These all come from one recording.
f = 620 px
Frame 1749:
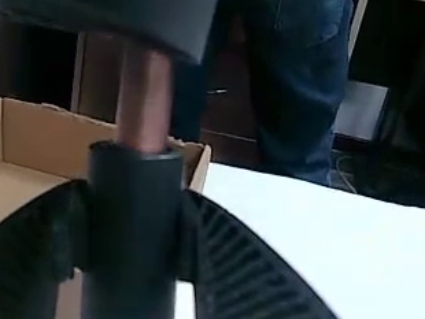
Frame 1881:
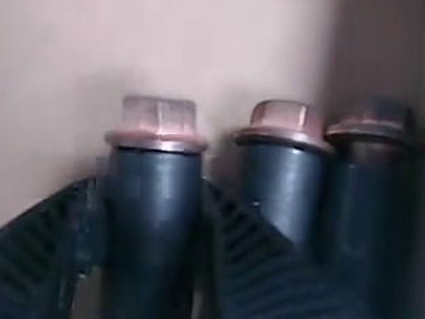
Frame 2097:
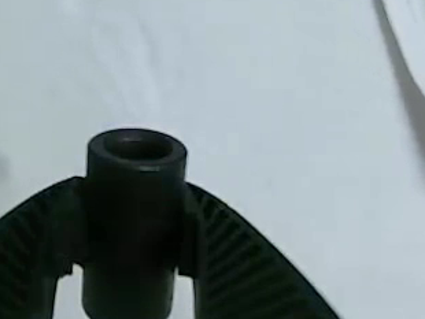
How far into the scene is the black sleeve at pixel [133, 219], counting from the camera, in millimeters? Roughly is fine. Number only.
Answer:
129
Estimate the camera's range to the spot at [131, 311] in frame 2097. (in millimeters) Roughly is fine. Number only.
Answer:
138
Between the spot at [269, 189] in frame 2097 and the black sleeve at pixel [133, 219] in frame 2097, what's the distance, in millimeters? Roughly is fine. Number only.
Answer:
126
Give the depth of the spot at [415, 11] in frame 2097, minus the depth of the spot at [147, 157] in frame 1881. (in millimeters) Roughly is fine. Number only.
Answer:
137
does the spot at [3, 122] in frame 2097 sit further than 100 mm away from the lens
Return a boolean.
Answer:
true
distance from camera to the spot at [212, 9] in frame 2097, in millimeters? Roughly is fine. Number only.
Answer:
255
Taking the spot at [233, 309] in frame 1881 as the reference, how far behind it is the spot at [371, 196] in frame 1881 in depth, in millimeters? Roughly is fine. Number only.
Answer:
50
